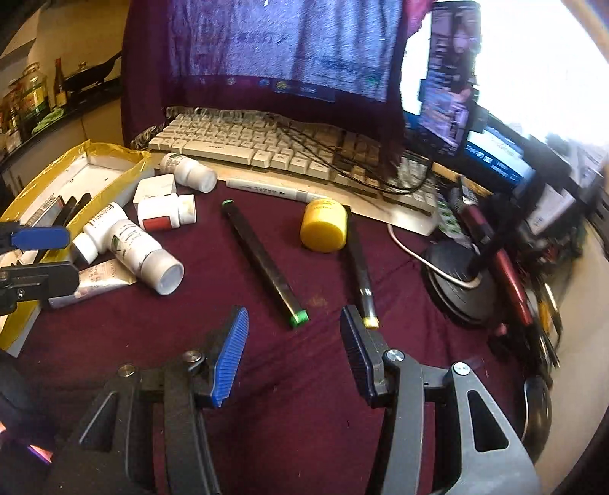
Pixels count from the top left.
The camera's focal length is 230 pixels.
Prompt: Who is nearer to the camera, the spot at [340, 387] or the spot at [152, 178]?
Response: The spot at [340, 387].

Prompt: Find which of the spot at [259, 231] and the spot at [151, 293] lies farther from the camera.
Response: The spot at [259, 231].

Prompt: What's the distance from my viewpoint to the spot at [467, 222]? No need to be exact.
Response: 26 cm.

